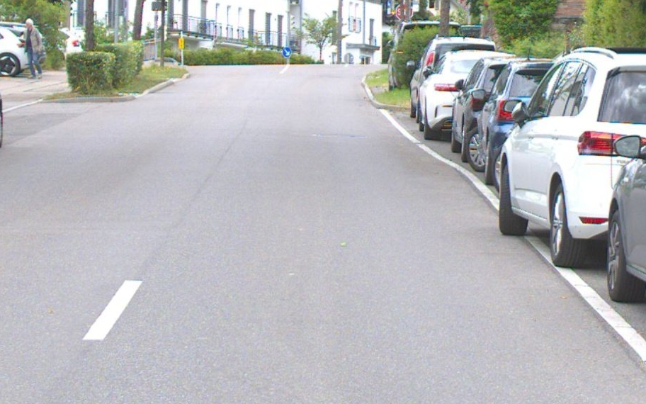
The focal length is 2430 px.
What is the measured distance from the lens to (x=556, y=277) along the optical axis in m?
17.5

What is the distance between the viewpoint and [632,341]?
14047 mm

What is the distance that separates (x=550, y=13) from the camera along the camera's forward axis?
2887 inches

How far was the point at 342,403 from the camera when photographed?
37.9 feet

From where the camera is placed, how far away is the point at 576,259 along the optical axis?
18.2m

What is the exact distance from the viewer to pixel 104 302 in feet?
49.8

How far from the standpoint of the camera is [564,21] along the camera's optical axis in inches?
2895

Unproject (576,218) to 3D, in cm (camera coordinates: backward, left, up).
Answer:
(-1831, -192, -13)

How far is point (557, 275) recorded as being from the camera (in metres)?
17.7

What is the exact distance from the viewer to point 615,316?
15234mm
